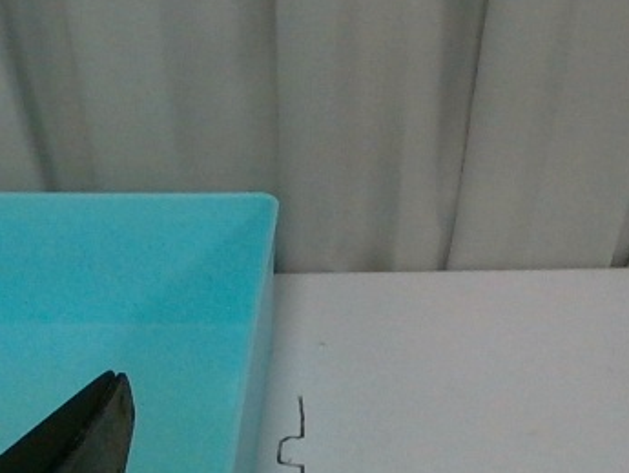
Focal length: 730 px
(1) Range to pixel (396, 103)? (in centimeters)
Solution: Approx. 46.6 centimeters
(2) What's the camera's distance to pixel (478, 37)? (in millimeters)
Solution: Approx. 447 millimeters
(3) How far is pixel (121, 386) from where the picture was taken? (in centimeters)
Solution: Approx. 9.9 centimeters
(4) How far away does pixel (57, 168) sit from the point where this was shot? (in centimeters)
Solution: Approx. 50.7 centimeters
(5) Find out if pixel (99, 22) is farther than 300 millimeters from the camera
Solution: Yes
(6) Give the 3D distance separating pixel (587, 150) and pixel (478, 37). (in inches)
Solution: Approx. 4.5 inches
